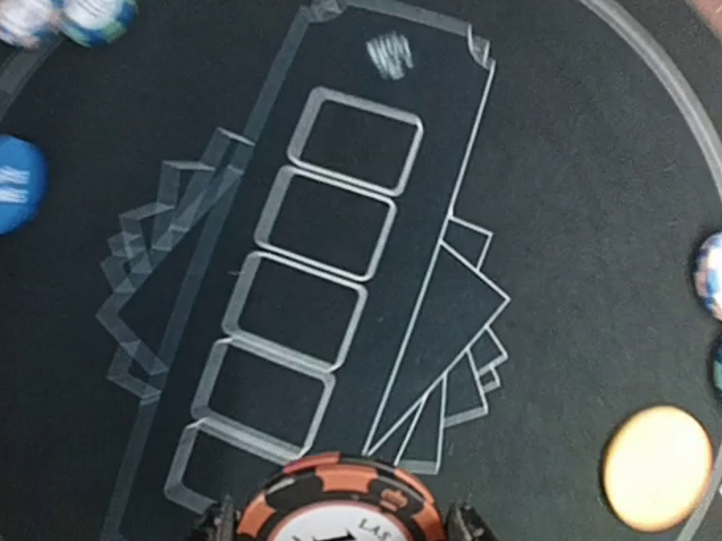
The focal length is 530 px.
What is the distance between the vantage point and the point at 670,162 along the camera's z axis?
0.201 metres

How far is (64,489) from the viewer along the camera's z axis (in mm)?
194

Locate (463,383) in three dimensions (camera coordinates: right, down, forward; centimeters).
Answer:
(3.8, 4.2, 19.3)

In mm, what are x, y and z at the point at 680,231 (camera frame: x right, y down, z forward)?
(134, -15, 196)

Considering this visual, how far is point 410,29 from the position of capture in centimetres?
21.4

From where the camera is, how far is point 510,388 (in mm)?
192

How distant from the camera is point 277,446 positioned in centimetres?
19.3

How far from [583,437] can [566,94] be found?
5.51 inches

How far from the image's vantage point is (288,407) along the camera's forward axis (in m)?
0.195

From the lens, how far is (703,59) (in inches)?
8.14

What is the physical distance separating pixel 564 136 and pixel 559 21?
0.191 ft

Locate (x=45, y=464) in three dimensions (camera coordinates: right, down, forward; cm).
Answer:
(-13.8, 8.7, 19.6)

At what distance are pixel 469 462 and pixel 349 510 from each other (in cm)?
11.5

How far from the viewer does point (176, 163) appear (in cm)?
21.1

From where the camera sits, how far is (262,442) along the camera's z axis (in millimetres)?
194

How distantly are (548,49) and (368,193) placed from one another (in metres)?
0.104

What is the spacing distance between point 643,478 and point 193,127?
0.235 metres

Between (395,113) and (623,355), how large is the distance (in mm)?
133
